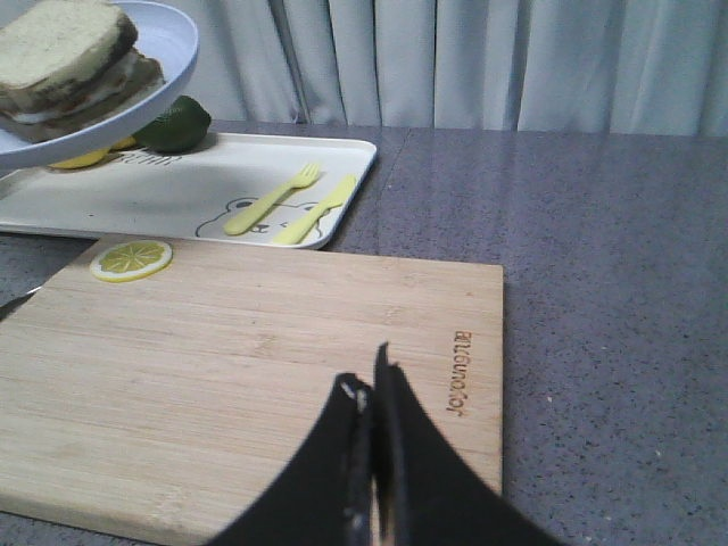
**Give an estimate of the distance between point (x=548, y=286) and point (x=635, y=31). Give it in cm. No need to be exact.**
About 40cm, straight-line.

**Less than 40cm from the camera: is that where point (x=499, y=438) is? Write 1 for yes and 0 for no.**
1

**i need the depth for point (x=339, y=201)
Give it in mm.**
Approximately 539mm.

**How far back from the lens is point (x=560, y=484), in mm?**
Its depth is about 272mm.

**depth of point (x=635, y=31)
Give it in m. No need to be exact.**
Depth: 0.64m.

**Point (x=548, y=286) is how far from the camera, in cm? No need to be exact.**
42cm from the camera.

